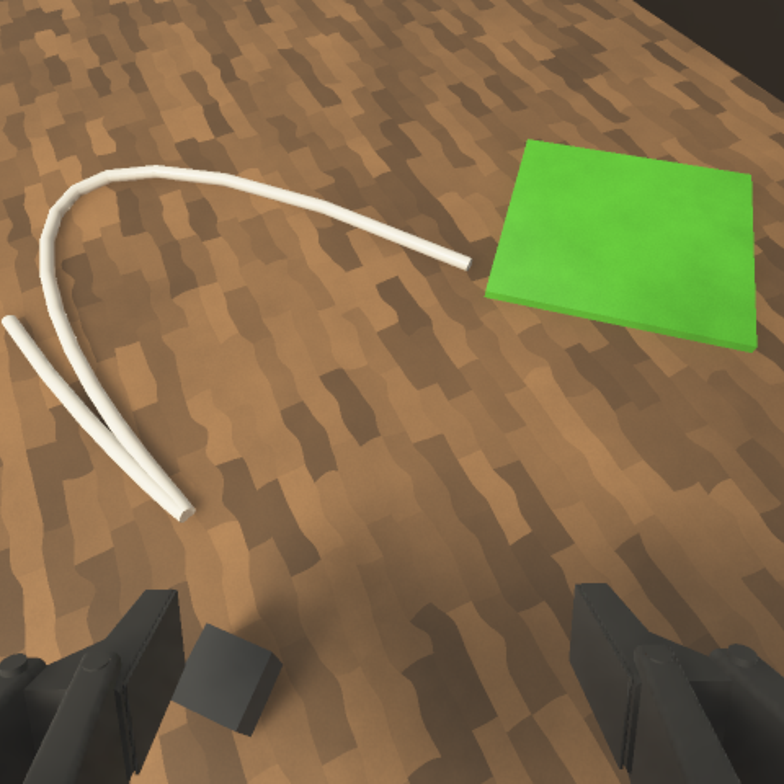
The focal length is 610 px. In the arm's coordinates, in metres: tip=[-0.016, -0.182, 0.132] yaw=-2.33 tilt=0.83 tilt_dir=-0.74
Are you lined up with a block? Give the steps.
Block: at (227, 680)
Going straight down, the gripper lands at: (379, 661)
Offset right in the picture ≈ -0.040 m
Offset up in the picture ≈ -0.007 m
Picture right, in the arm's axes = (cos(yaw), sin(yaw)) = (cos(-2.33), sin(-2.33)) = (-0.688, -0.725)
Picture up, in the arm's axes = (-sin(yaw), cos(yaw)) = (0.725, -0.688)
Move = offset right × picture right + offset up × picture up = -0.040 × (-0.688, -0.725) + (-0.007) × (0.725, -0.688) = (0.022, 0.034) m
Target = tip + move = (-0.016, -0.182) + (0.022, 0.034) = (0.006, -0.148) m
Distance to move = √(0.022² + 0.034²) = 0.040 m
Lined up (within 0.02 m)? 0.040 ≥ 0.02, so no
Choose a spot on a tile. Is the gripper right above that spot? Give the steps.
Tile: at (631, 244)
Going straight down, the gripper lands at: (379, 661)
Offset right in the picture ≈ 0.112 m
Offset up in the picture ≈ 0.167 m
Picture right, in the arm's axes = (cos(yaw), sin(yaw)) = (cos(-2.33), sin(-2.33)) = (-0.688, -0.725)
Picture up, in the arm's axes = (-sin(yaw), cos(yaw)) = (0.725, -0.688)
Move = offset right × picture right + offset up × picture up = 0.112 × (-0.688, -0.725) + 0.167 × (0.725, -0.688) = (0.044, -0.196) m
Target = tip + move = (-0.016, -0.182) + (0.044, -0.196) = (0.028, -0.378) m
Distance to move = √(0.044² + (-0.196)²) = 0.201 m
Lined up (within 0.02 m)? 0.201 ≥ 0.02, so no
